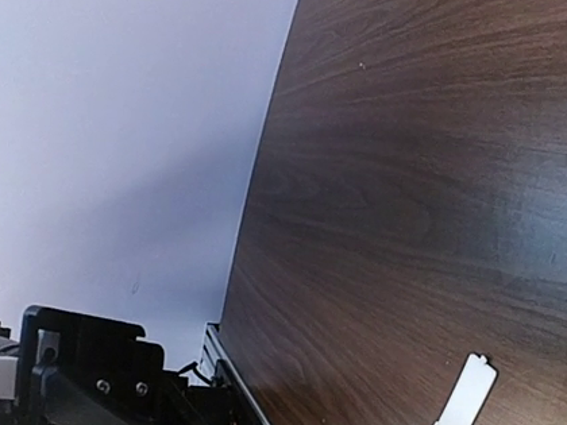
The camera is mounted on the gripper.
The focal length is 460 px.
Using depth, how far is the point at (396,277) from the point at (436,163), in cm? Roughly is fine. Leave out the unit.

9

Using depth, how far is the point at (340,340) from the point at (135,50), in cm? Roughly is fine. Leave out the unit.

56

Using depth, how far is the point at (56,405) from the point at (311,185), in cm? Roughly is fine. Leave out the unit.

39

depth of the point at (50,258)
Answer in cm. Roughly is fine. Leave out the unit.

68

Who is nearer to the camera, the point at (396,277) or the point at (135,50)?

point at (396,277)

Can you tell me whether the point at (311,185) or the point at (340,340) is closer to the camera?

point at (340,340)

